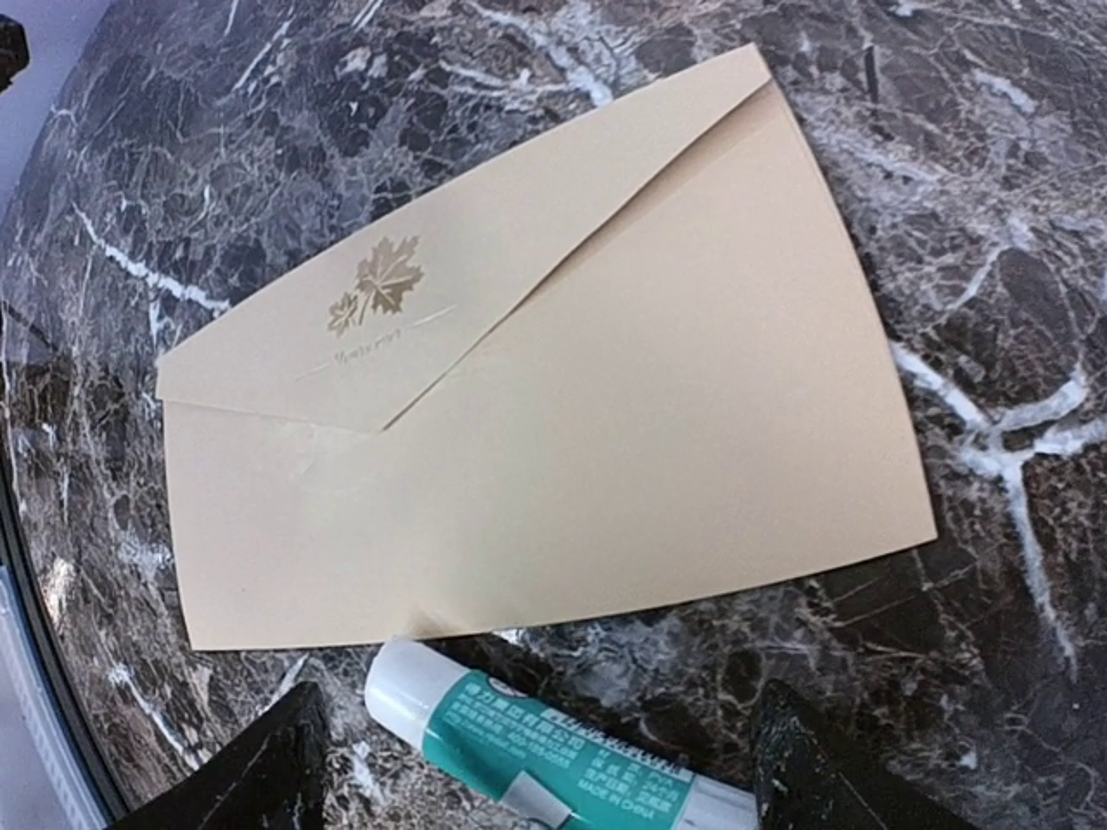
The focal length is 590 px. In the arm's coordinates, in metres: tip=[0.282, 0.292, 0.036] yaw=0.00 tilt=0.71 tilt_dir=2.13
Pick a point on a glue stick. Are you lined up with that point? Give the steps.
Glue stick: at (554, 754)
Going straight down, the gripper lands at: (588, 678)
Offset right in the image: about -0.001 m
Offset up in the image: about -0.011 m
Image right, in the arm's axes = (cos(yaw), sin(yaw)) = (cos(0.00), sin(0.00)) = (1.000, 0.000)
Image up, in the arm's axes = (-sin(yaw), cos(yaw)) = (0.000, 1.000)
Move = offset right * image right + offset up * image up = -0.001 * (1.000, 0.000) + (-0.011) * (0.000, 1.000) = (-0.001, -0.011) m
New position = tip + move = (0.282, 0.292) + (-0.001, -0.011) = (0.281, 0.281) m
Length of the move = sqrt((-0.001)^2 + (-0.011)^2) = 0.011 m
Lined up (within 0.02 m)? 0.011 < 0.02, so yes
